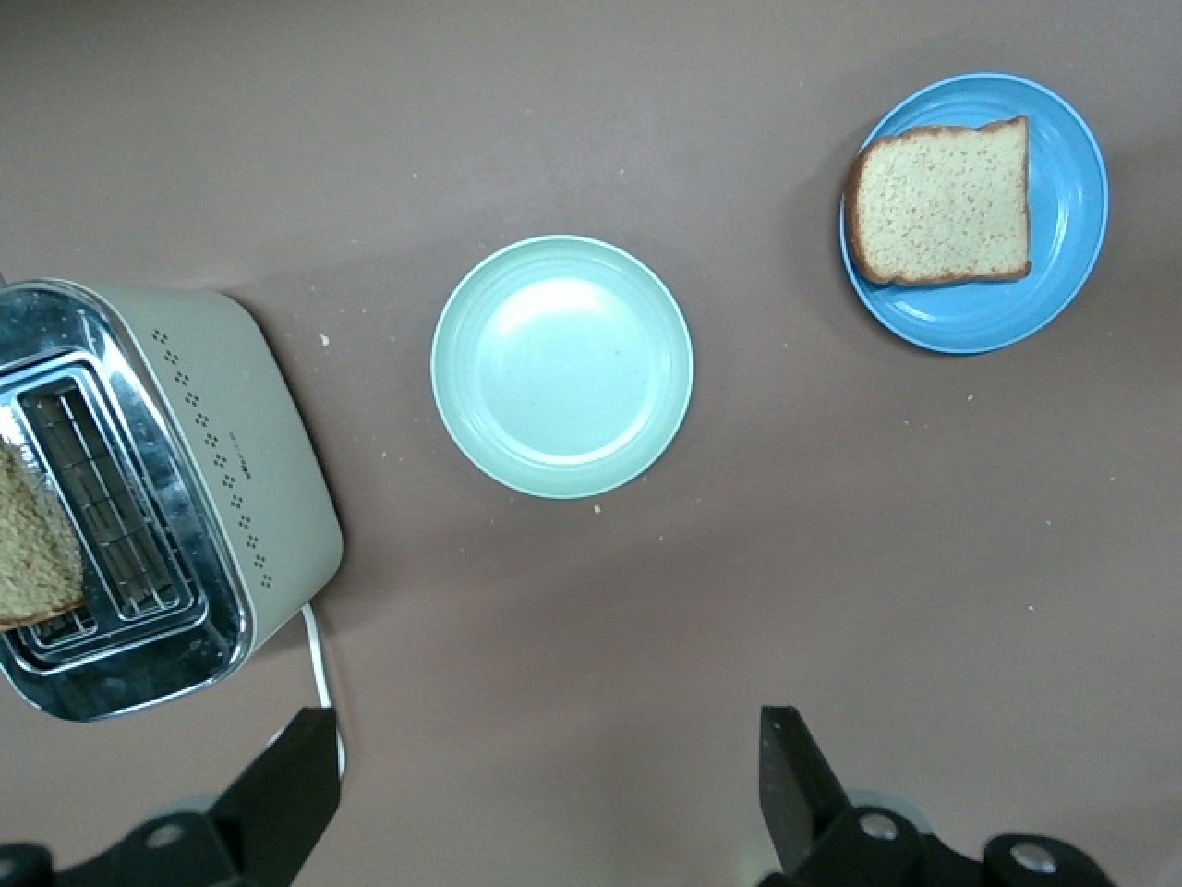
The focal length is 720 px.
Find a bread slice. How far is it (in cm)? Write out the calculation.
Position in the image: (937, 213)
Opposite edges: (934, 127), (943, 284)
Span in pixels = √((943 - 934)² + (284 - 127)²) = 157 px
Physical span ≈ 11.0 cm
Depth = focal length · physical span / span in pixels = 720 · 11.0 / 157 = 50.4 cm
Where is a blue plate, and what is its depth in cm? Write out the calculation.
Position in the image: (560, 352)
Opposite edges: (562, 235), (562, 498)
Span in pixels = 498 - 235 = 263 px
Physical span ≈ 20.0 cm
Depth = focal length · physical span / span in pixels = 720 · 20.0 / 263 = 54.8 cm
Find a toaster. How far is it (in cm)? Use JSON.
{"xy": [150, 414], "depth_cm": 39.0}
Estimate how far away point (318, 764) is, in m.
0.140
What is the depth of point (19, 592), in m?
0.392
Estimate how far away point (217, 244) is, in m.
0.548
